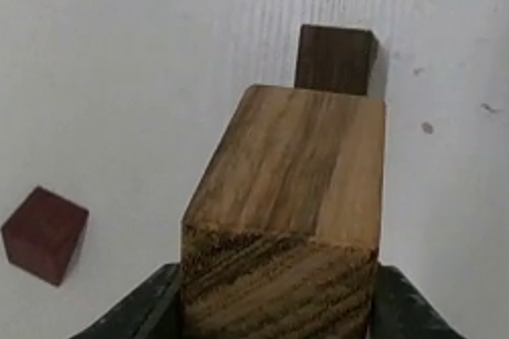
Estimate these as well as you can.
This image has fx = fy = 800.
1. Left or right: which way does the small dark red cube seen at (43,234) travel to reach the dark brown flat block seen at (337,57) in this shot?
Right.
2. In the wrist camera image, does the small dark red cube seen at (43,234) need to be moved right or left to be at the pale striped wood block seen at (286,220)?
Right.
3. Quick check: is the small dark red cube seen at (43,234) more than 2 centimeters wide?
Yes.
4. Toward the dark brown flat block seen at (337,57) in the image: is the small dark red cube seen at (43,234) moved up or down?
Up.
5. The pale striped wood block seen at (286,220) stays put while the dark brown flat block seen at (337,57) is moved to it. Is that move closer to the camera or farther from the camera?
Closer.
